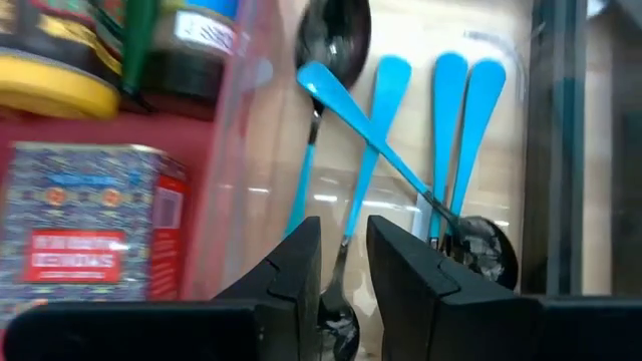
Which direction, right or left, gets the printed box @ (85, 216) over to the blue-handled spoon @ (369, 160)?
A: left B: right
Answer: B
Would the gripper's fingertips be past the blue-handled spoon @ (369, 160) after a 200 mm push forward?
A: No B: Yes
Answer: B
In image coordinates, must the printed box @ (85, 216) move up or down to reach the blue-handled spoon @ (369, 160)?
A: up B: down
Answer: A
